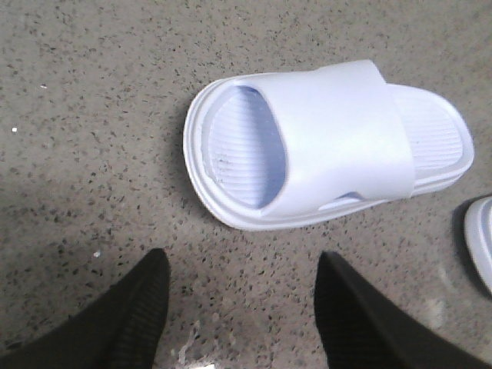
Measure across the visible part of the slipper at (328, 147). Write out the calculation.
Actual size ≈ 9.1 cm
Edges: (318, 69), (337, 216)
Apparent size = √((337 - 318)² + (216 - 69)²) = 148 px
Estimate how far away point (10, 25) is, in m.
0.202
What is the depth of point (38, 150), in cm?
18.7
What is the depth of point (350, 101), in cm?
21.2
